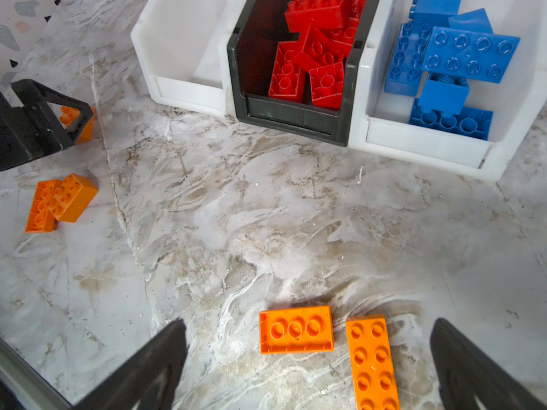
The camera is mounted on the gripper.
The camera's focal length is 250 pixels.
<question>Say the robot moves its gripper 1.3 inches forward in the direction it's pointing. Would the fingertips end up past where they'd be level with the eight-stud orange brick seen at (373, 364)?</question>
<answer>No.</answer>
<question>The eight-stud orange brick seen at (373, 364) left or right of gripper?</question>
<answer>right</answer>
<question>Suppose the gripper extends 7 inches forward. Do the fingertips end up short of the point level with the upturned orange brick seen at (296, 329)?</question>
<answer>No.</answer>
